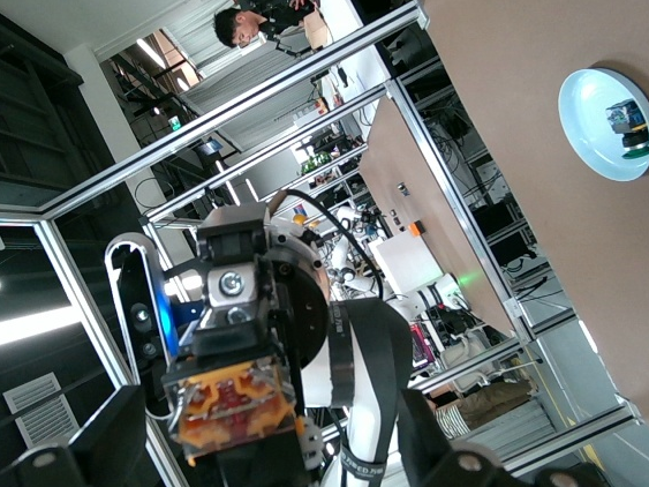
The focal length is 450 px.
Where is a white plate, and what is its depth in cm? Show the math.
Location: (593, 90)
Edge pixels: (583, 70), (637, 177)
Size in the image = √((637 − 583)² + (177 − 70)²) = 120 px
Actual size ≈ 17.8 cm
Distance from the camera = focal length × actual size ÷ size in the image = 450 × 17.8 ÷ 120 = 66.8 cm
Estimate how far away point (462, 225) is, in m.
1.793
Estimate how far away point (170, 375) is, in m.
0.174
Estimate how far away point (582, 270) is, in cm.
98.9
